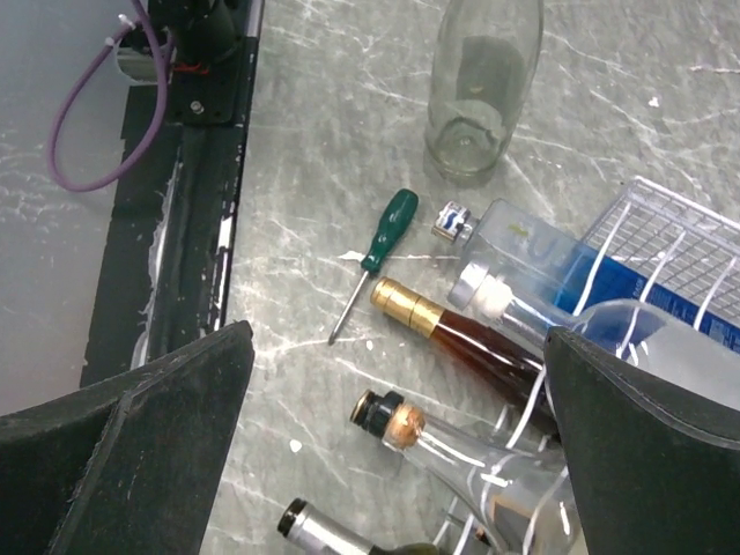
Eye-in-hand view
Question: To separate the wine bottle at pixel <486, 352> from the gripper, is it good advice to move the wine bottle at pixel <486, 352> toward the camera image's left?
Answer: no

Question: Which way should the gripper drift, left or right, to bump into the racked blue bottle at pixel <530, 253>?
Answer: right

